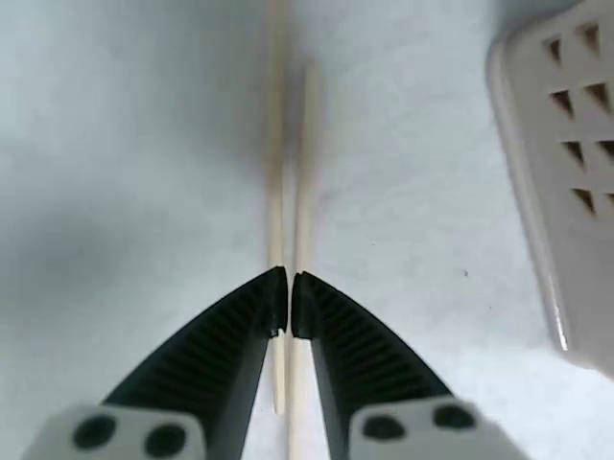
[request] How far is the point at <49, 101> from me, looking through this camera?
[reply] 151mm
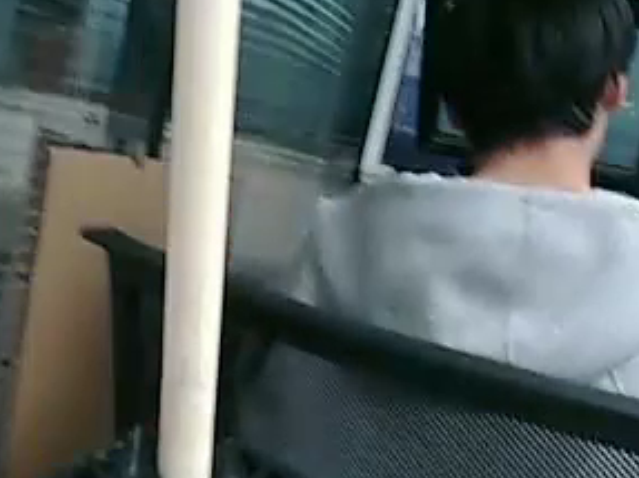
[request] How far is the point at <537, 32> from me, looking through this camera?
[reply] 945mm
